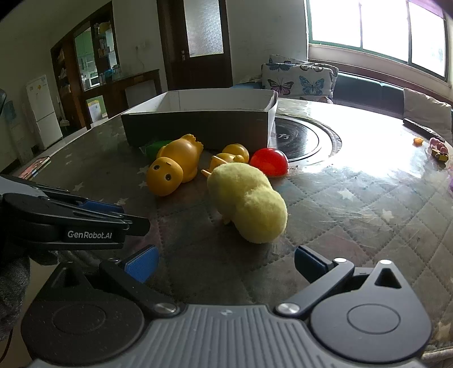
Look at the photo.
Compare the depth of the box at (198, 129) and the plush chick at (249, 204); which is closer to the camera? Going with the plush chick.
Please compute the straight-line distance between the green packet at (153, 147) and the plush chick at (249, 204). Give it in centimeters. Approximately 21.9 cm.
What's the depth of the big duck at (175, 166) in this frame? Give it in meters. Depth: 0.238 m.
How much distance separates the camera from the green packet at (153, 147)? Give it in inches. About 12.4 in from the camera.
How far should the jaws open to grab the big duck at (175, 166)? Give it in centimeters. I'd put it at 5.8 cm.
